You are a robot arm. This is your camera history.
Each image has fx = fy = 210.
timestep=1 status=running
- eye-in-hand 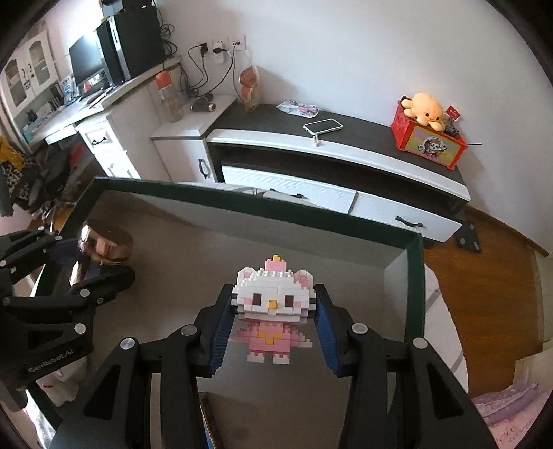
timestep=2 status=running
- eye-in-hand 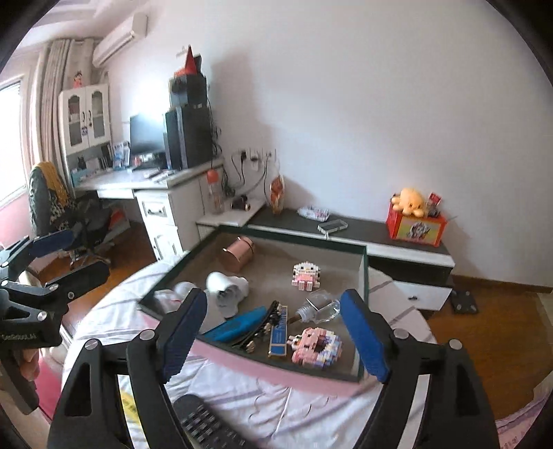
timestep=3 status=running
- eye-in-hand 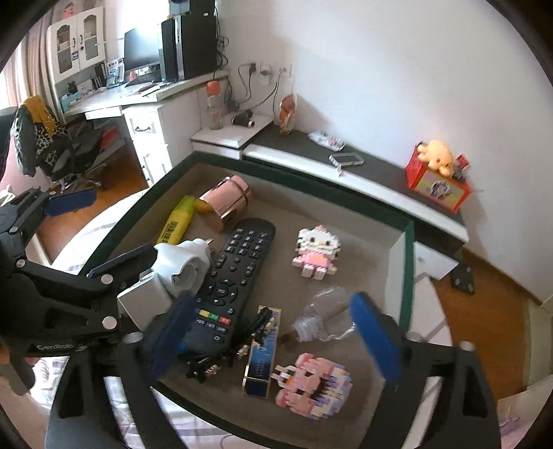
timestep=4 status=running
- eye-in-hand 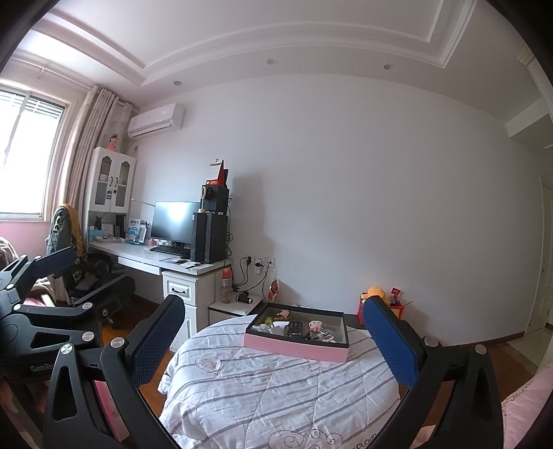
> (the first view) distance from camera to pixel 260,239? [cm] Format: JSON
{"answer_cm": 15.5}
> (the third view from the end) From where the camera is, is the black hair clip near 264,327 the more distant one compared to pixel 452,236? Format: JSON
{"answer": false}
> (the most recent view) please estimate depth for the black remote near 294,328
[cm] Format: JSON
{"answer_cm": 60.7}
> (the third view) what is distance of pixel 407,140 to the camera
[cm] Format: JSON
{"answer_cm": 84.3}
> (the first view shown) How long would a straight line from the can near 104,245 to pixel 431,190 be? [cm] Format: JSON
{"answer_cm": 104.1}
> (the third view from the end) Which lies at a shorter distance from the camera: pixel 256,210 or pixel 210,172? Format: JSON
{"answer": "pixel 210,172"}
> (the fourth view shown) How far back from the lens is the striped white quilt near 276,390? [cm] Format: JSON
{"answer_cm": 35.0}
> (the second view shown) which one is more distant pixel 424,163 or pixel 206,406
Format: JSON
{"answer": "pixel 424,163"}
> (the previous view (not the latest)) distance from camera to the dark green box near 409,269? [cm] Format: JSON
{"answer_cm": 16.5}
